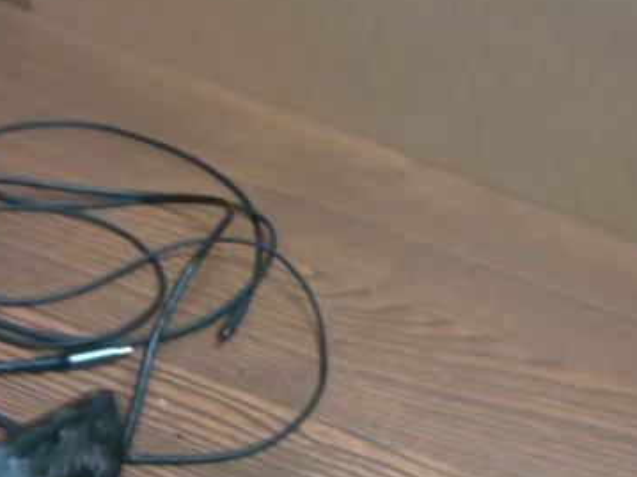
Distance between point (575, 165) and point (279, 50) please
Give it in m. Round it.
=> 0.33
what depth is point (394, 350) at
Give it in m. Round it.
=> 0.36
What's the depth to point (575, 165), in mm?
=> 565
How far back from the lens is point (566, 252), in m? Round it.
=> 0.52
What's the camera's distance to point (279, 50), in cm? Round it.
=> 61
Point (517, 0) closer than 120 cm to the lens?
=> yes
